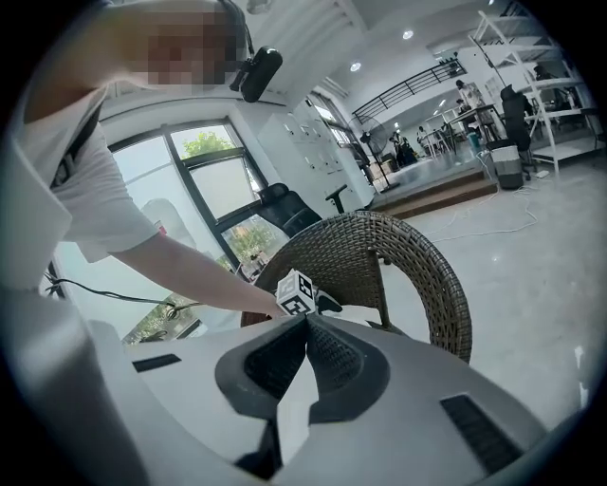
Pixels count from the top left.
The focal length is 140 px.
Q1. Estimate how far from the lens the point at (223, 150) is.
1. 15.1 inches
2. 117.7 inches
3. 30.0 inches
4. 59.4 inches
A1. 4

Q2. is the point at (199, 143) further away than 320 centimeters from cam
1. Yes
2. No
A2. 2

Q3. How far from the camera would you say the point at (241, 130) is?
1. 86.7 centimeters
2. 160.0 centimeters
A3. 2

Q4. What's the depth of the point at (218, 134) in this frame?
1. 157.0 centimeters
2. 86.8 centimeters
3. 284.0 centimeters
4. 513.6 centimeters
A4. 1

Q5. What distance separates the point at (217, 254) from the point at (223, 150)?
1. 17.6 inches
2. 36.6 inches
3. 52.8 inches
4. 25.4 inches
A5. 3

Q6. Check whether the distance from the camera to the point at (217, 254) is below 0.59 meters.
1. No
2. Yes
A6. 1

